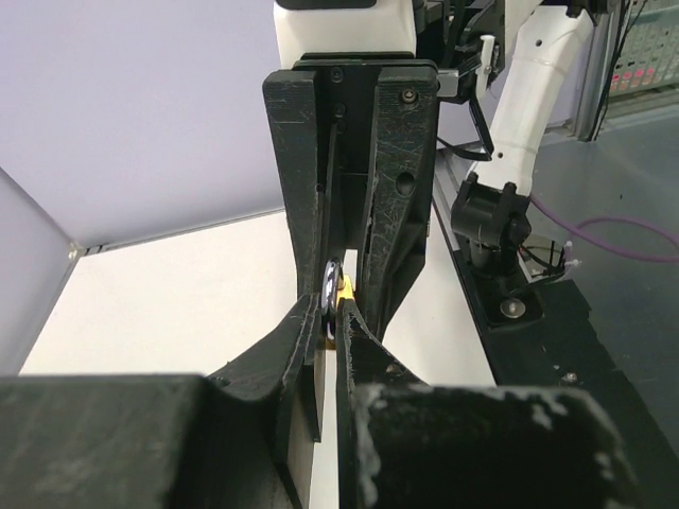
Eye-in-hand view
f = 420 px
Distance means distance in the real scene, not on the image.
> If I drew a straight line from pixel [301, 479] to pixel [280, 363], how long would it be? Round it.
1 inch.
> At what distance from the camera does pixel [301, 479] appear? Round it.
3 inches.
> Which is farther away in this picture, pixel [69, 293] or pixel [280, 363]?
Pixel [69, 293].
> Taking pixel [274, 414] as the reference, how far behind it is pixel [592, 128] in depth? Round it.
26 inches.
